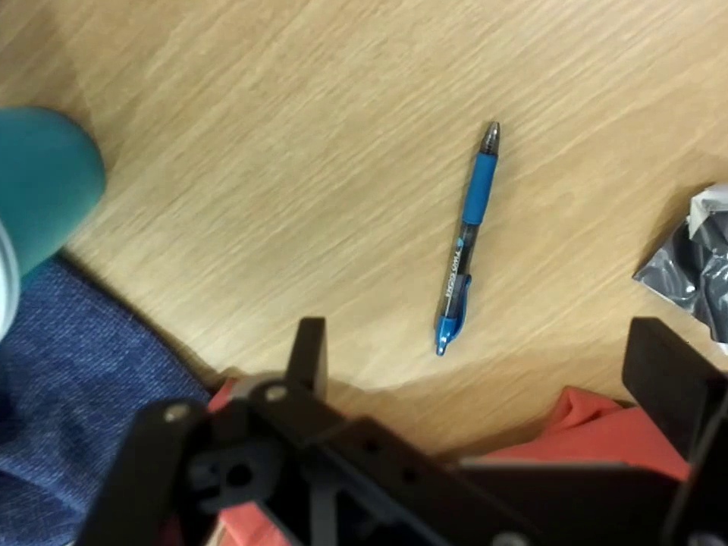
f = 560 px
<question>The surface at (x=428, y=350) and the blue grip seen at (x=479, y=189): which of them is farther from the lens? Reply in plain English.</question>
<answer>The surface at (x=428, y=350) is deeper.</answer>
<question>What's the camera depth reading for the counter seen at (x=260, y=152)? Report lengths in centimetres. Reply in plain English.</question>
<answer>Its depth is about 28.8cm.</answer>
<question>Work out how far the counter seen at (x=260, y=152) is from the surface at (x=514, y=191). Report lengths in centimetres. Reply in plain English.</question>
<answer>13.6cm or so.</answer>
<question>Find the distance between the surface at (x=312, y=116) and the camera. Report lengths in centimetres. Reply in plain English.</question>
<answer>28.0cm or so.</answer>
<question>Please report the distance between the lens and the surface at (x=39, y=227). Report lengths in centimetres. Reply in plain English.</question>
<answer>The camera is 21.7cm from the surface at (x=39, y=227).</answer>
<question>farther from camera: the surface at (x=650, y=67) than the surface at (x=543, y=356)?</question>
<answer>no</answer>
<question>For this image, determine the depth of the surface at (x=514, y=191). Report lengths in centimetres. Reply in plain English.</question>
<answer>Depth: 29.9cm.</answer>
